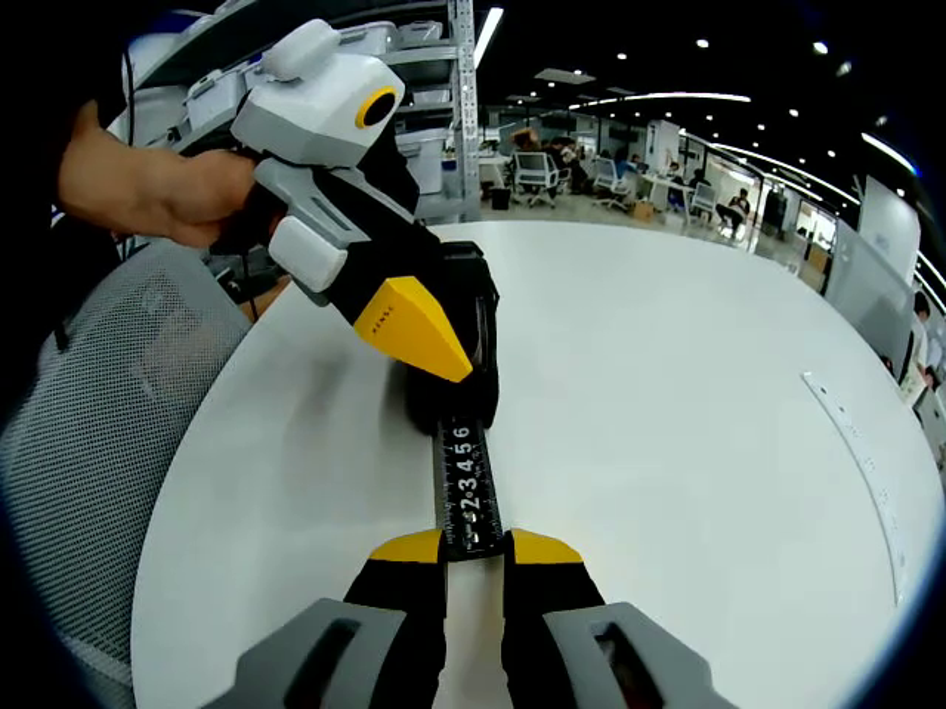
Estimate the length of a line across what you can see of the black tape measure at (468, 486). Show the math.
Actual size: about 2.1 cm
Edge pixels: (442, 490), (492, 483)
Size in pixels = sqrt((492 - 442)^2 + (490 - 483)^2) = 50 px
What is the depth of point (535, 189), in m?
3.82
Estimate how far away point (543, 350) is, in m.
0.23
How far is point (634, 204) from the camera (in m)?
3.50
